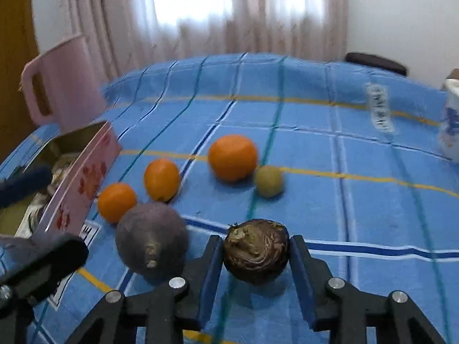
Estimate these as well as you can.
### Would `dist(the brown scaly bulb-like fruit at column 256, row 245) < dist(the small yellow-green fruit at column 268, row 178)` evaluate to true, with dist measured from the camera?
Yes

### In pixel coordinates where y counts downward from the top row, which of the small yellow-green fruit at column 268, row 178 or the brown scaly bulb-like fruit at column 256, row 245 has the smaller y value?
The small yellow-green fruit

